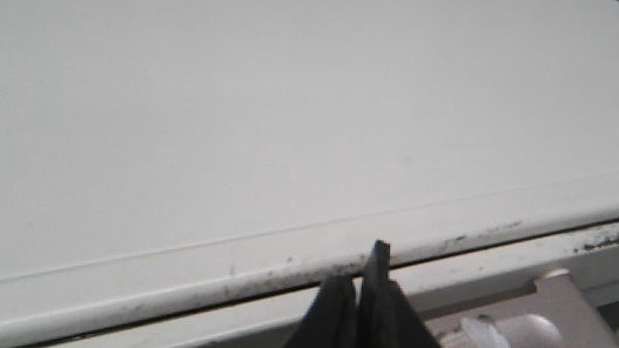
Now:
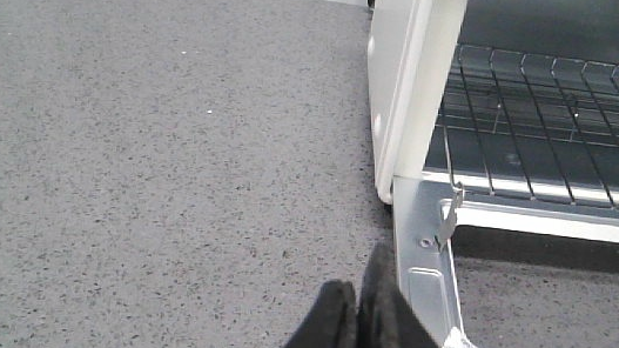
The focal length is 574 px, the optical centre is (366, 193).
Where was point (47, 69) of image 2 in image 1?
out of view
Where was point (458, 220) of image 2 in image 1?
out of view
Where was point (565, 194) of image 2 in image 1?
out of view
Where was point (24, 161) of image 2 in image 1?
out of view
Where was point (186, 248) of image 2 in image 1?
out of view
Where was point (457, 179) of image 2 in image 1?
out of view
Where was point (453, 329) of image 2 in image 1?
out of view
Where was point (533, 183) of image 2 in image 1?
out of view
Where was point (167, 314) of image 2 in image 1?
out of view
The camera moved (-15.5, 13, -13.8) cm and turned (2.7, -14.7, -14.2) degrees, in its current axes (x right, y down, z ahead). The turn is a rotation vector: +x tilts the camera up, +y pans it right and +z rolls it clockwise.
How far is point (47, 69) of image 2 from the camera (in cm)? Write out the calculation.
Match in image 1: out of view, so can't triangulate
Depth ≈ 47.2 cm
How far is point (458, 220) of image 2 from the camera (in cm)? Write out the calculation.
Match in image 1: out of view, so can't triangulate
Depth ≈ 33.9 cm
